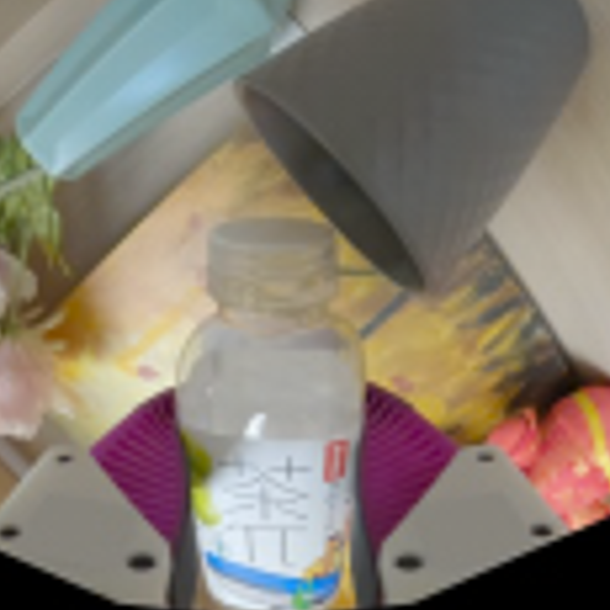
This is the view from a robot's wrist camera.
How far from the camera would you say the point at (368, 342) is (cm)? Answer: 35.0
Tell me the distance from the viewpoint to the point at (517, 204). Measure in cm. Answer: 26.6
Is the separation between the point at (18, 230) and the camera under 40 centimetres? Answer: Yes
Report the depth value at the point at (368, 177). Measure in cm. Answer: 9.3
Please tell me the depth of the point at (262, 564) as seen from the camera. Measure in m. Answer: 0.135
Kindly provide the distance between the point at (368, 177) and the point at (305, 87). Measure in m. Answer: 0.026
